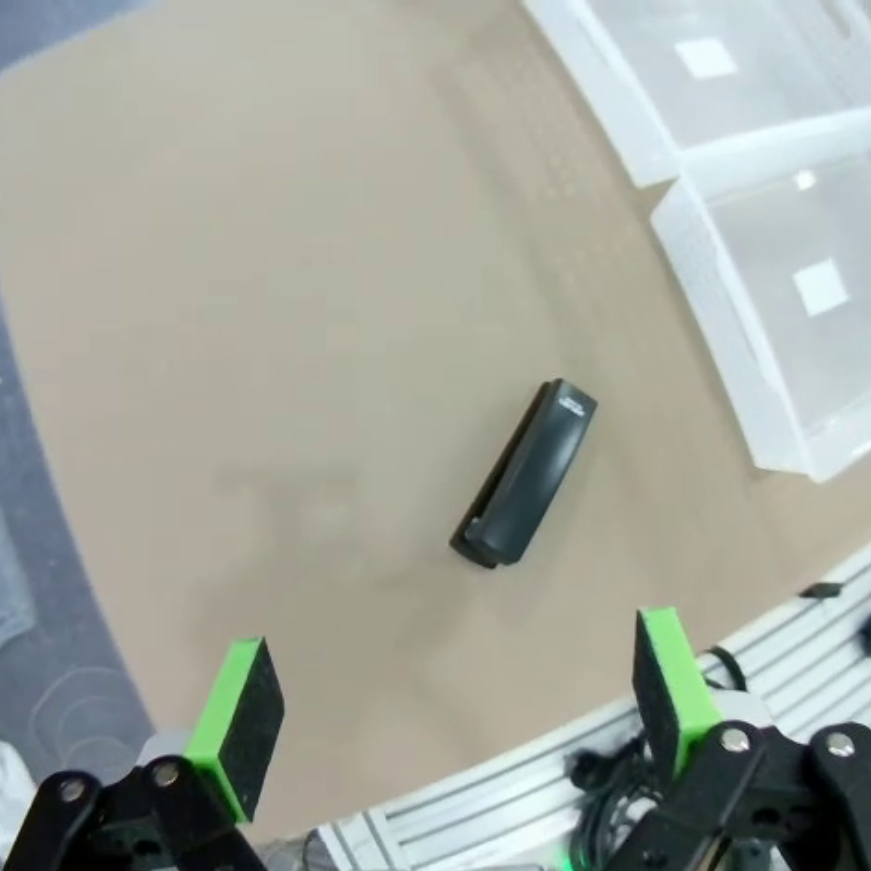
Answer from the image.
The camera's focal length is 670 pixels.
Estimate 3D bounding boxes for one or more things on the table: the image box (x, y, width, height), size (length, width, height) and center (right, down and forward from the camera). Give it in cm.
- black stapler: [450, 378, 148, 190]; [11.6, 3.6, 5.0]; [5.1, 2.2, 39.1] cm

